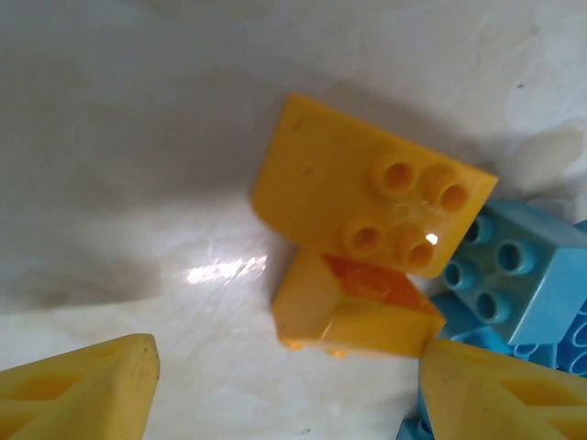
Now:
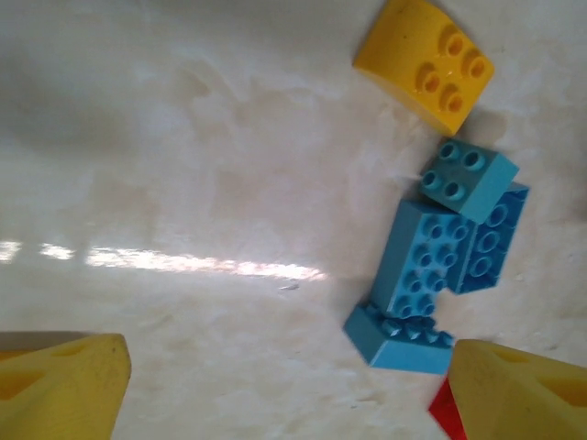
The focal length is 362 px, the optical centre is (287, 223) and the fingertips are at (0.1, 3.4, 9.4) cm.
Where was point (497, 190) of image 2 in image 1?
[574, 296]
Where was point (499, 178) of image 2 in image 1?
[572, 277]
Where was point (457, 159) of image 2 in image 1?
[489, 242]
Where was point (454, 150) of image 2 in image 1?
[483, 230]
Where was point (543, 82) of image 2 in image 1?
out of view
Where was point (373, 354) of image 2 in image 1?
out of view
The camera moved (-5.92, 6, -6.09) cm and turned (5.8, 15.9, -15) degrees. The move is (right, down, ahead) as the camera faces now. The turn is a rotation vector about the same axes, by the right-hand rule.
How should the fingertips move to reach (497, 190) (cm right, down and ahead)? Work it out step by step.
Same point in image 1: (574, 296)
Lens distortion: small
Without the rotation = (574, 296) rotated by (-5.8, -15.9, 15) degrees = (416, 373)
Disparity in y = 373 - 190 = 183 px
Pixels from centre = 373 - 223 = 150 px
Depth = (focal length * move down - pixels from centre * move ahead) / disparity = (362 * 6 - 150 * (-6.09)) / 183 = (2172 - (-913.5)) / 183 = 3085.5 / 183 = 16.9 cm
Right of the camera ~ 10.0 cm
Down from the camera ~ -1.5 cm
Offset = (right, down, depth) - fingertips = (10.0, -1.5, 16.9) - (0.1, 3.4, 9.4) = (9.9, -4.9, 7.5) cm
If I closed now, would that point be between the fingertips? no
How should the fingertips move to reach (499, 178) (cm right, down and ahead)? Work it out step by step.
Same point in image 1: (572, 277)
Lens distortion: small
Without the rotation = (572, 277) rotated by (-5.8, -15.9, 15) degrees = (418, 356)
Disparity in y = 356 - 178 = 178 px
Pixels from centre = 356 - 223 = 133 px
Depth = (focal length * move down - pixels from centre * move ahead) / disparity = (362 * 6 - 133 * (-6.09)) / 178 = (2172 - (-809.97)) / 178 = 2981.97 / 178 = 16.8 cm
Right of the camera = (x - centre x) * depth / focal length = (499 - 287) * 16.8 / 362 = 9.8 cm
Down from the camera = (y - centre y) * depth / focal length = (178 - 223) * 16.8 / 362 = -2.1 cm
Offset = (right, down, depth) - fingertips = (9.8, -2.1, 16.8) - (0.1, 3.4, 9.4) = (9.7, -5.5, 7.4) cm
If I closed now, would that point be between the fingertips? no
